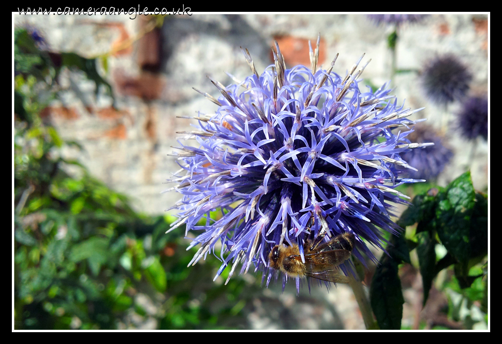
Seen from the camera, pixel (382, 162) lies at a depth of 68 mm.
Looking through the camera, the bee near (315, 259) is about 69 mm away.
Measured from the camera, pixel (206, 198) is 72 mm away.
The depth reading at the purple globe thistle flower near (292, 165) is 73 mm.
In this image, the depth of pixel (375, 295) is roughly 68 mm.
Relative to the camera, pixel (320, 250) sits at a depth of 69 mm.
